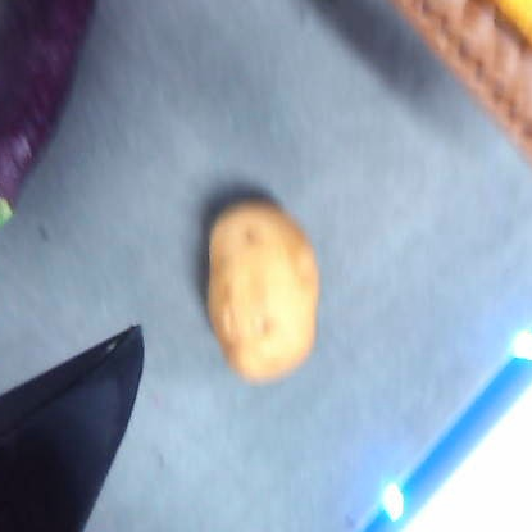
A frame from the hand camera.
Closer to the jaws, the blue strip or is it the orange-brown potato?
orange-brown potato
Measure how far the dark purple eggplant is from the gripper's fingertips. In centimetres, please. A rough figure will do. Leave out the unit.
24
